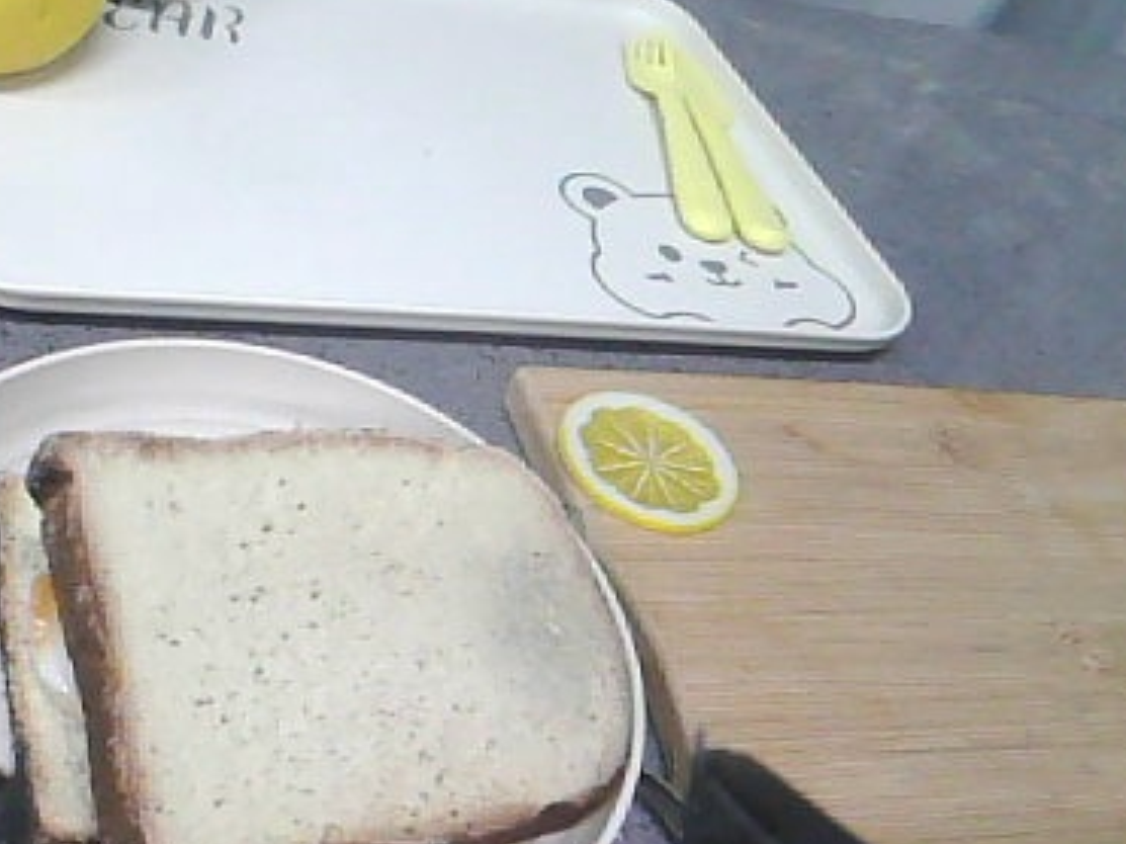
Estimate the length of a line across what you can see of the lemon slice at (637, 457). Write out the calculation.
Real span ≈ 5.7 cm
Endpoints: (561, 419), (732, 505)
Span in the image = sqrt((732 - 561)^2 + (505 - 419)^2) = 191 px
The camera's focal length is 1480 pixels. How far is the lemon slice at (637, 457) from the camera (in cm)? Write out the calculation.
Depth = focal length * real span / span in the image = 1480 * 5.7 / 191 = 44.2 cm
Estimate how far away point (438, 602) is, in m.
0.35
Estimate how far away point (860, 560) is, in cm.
45.3
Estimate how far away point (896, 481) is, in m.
0.49
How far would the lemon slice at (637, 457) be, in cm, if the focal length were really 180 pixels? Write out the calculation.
Depth = focal length * real span / span in the image = 180 * 5.7 / 191 = 5.4 cm
